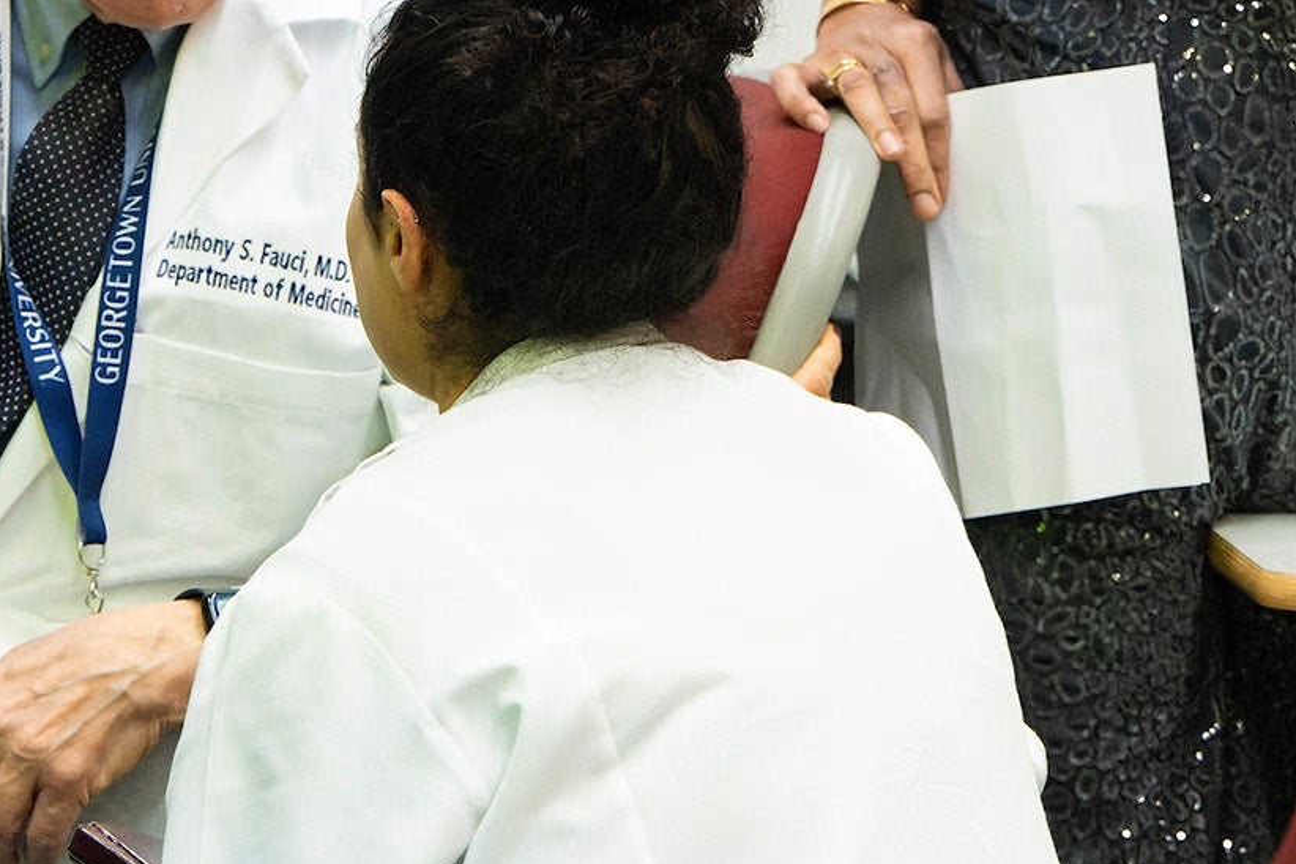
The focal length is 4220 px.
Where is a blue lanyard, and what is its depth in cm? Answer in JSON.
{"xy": [106, 368], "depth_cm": 273.0}
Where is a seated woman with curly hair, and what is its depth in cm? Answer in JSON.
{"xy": [601, 617], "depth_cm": 211.4}
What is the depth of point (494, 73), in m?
2.220
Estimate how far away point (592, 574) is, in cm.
212.8
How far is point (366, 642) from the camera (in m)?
2.122
